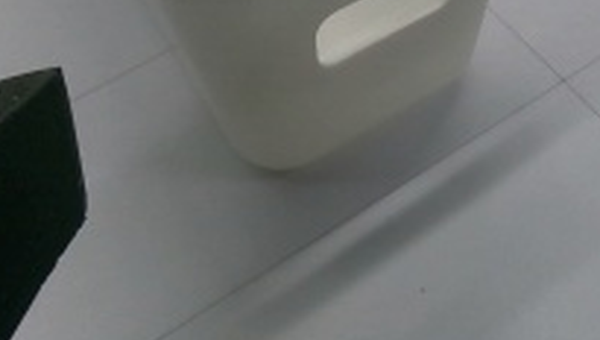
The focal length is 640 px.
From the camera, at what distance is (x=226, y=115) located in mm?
174

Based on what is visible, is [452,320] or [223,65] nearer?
[223,65]

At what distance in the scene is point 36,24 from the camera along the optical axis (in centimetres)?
25.0

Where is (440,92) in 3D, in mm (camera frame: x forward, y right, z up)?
(212, 48, 26)

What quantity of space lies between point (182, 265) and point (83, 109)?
72 millimetres

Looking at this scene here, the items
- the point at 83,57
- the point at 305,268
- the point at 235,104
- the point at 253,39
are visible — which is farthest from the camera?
the point at 83,57

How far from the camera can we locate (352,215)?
0.645 feet

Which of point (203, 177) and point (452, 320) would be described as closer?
point (452, 320)

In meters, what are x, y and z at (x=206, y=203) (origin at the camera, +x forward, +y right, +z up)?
(0.205, -0.029, -0.011)

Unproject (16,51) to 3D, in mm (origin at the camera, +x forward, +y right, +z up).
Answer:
(245, -106, 45)

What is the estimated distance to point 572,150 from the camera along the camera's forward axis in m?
0.197

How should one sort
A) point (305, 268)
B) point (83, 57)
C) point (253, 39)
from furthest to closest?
point (83, 57), point (305, 268), point (253, 39)

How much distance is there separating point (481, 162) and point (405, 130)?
0.088ft

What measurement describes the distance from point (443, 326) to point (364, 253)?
0.031m

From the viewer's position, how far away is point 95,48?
0.790 feet

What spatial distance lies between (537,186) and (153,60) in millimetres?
141

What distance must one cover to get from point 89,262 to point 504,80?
14.7 centimetres

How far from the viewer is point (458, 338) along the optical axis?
17.6 centimetres

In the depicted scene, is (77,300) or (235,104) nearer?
(235,104)

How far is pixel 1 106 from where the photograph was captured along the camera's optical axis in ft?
0.268

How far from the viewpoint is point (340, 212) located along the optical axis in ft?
0.648

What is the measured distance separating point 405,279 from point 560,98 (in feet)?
0.267

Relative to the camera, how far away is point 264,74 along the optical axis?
149 millimetres
